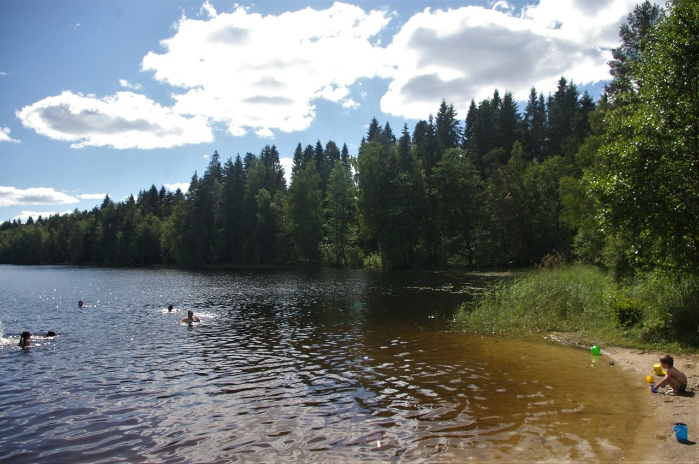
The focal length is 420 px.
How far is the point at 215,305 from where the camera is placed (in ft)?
108

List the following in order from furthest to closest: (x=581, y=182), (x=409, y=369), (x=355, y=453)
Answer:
(x=581, y=182)
(x=409, y=369)
(x=355, y=453)

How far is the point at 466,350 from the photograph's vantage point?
16.7m

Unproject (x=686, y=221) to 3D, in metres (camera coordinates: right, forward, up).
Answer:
(11.98, 14.80, 0.36)

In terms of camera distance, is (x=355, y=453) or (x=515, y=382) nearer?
(x=355, y=453)

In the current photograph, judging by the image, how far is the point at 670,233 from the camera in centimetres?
1525

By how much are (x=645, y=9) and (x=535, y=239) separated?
1239 inches

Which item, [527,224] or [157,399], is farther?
[527,224]

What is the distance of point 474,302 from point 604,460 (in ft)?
67.2

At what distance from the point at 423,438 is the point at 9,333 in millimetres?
23973

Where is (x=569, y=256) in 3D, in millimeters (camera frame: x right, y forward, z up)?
(30246, 57062, -3336)

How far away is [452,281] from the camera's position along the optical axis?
1829 inches

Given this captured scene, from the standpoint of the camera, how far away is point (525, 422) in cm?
961

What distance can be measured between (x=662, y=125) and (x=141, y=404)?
64.9ft

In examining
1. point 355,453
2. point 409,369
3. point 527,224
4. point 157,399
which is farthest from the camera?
point 527,224

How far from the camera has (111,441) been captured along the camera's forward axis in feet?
30.2

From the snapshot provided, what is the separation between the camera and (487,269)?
63.0 meters

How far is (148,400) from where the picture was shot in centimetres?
1166

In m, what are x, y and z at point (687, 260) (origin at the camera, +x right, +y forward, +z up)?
(12.40, 15.26, -1.05)

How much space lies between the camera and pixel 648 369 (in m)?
12.9

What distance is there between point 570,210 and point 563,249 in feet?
44.7

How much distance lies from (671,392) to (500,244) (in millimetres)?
57821
